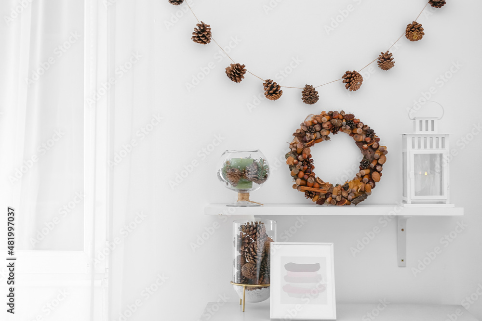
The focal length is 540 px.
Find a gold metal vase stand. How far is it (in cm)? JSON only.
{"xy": [244, 290], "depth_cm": 162.8}
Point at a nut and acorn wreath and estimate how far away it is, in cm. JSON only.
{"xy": [322, 134], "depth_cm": 174.1}
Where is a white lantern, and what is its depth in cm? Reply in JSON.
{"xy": [426, 163], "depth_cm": 166.7}
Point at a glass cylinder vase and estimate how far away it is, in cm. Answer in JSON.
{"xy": [252, 258], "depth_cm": 161.3}
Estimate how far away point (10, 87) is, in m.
1.754
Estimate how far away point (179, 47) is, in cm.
182.8
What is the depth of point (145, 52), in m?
1.829
